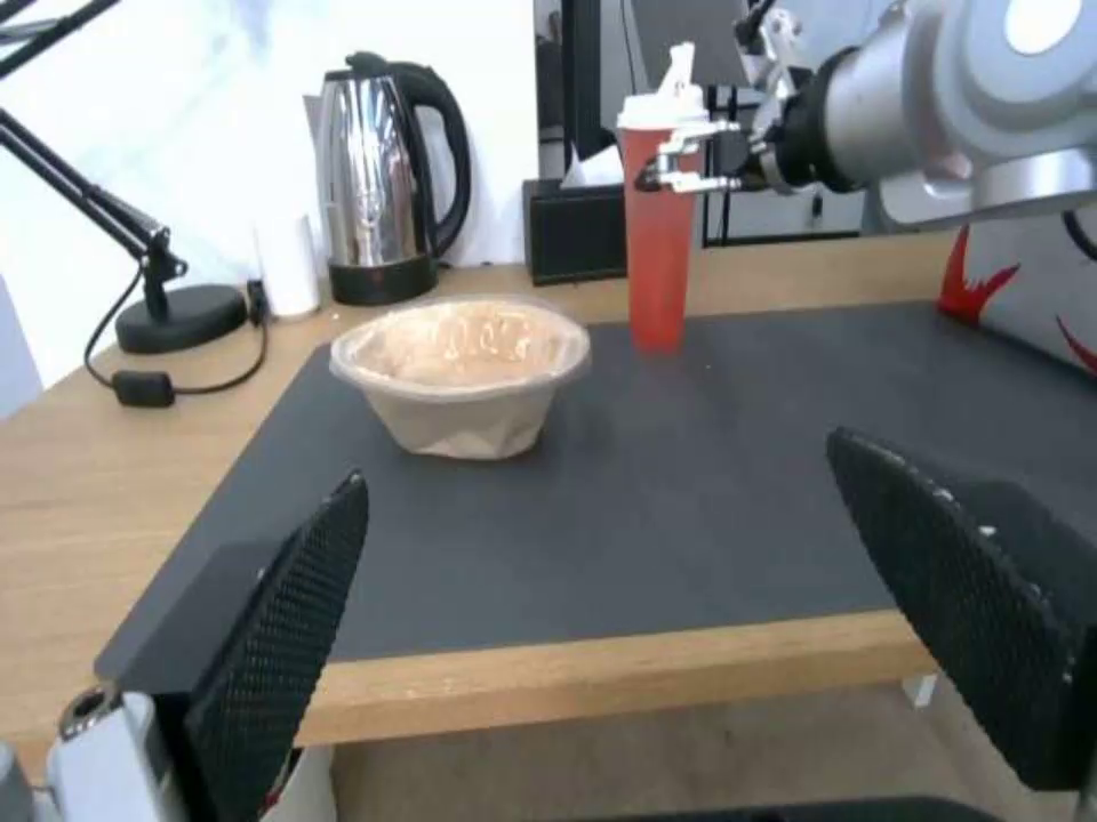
estimated width of the beige bowl: 17 centimeters
the beige bowl depth value: 51 centimeters
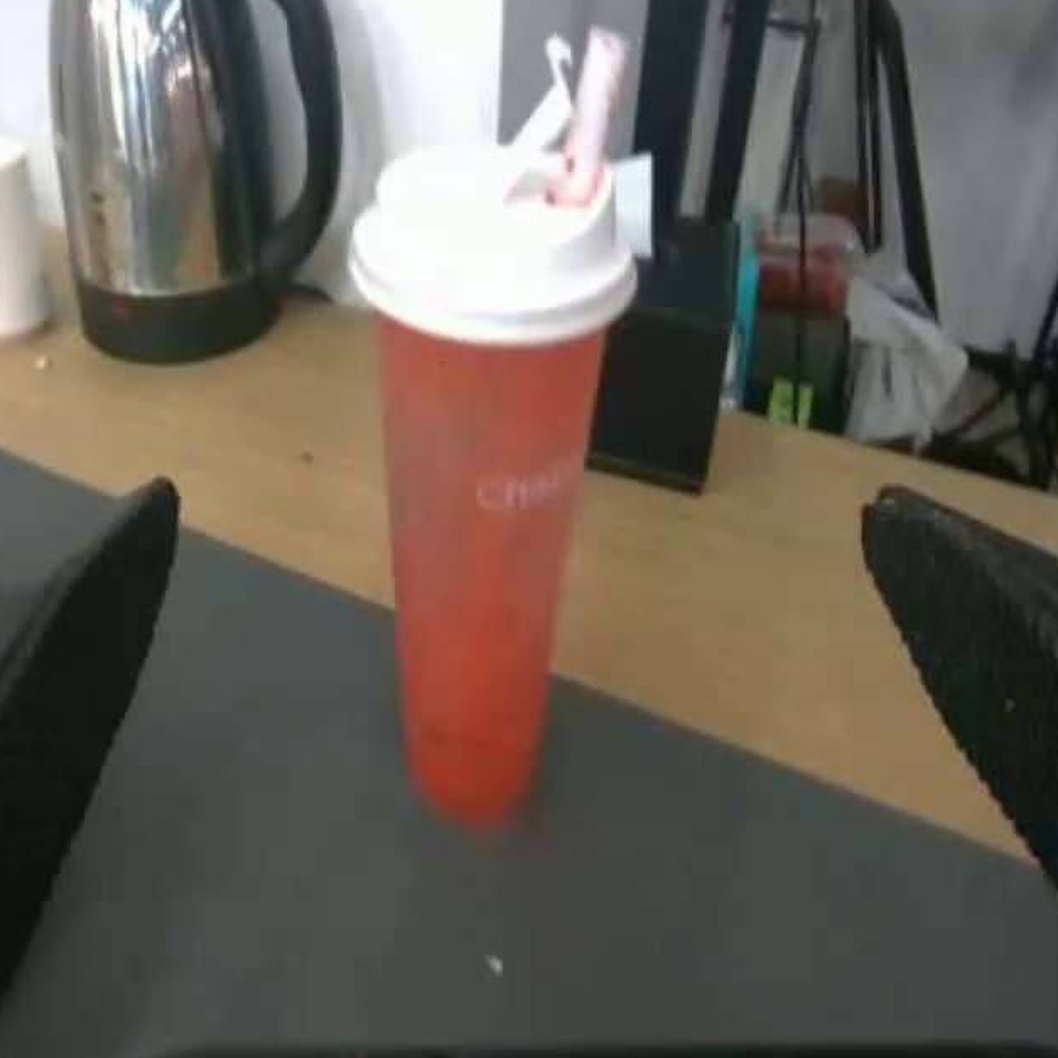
estimated width of the white lid @ x=463, y=253: 6 centimeters
the white lid @ x=463, y=253 depth value: 24 centimeters
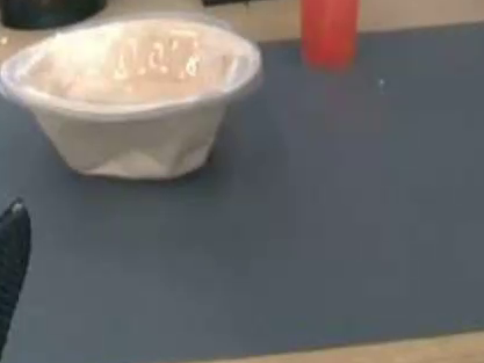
the beige bowl depth value: 38 centimeters
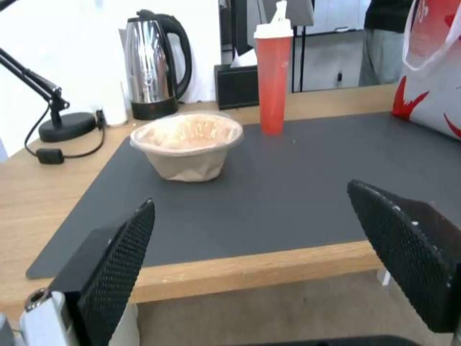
the red cup depth value: 51 centimeters
